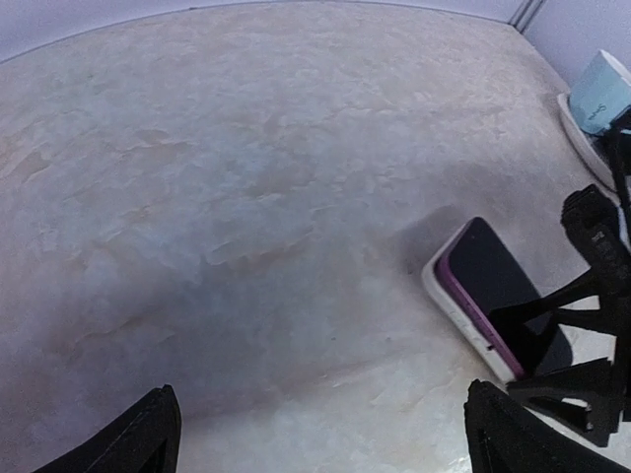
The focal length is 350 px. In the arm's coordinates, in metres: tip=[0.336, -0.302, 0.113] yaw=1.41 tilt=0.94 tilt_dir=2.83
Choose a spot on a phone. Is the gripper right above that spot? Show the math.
Phone: at (476, 270)
Where the gripper would land: (283, 405)
Gap right in the picture ≈ 0.115 m
Gap up in the picture ≈ 0.075 m
Picture right, in the arm's axes = (cos(yaw), sin(yaw)) = (cos(1.41), sin(1.41)) = (0.160, 0.987)
Picture up, in the arm's axes = (-sin(yaw), cos(yaw)) = (-0.987, 0.160)
Move = gap right × picture right + gap up × picture up = 0.115 × (0.160, 0.987) + 0.075 × (-0.987, 0.160) = (-0.056, 0.126) m
New position = tip + move = (0.336, -0.302) + (-0.056, 0.126) = (0.280, -0.176) m
Length of the move = √((-0.056)² + 0.126²) = 0.138 m
Lined up (within 0.02 m)? 0.138 ≥ 0.02, so no
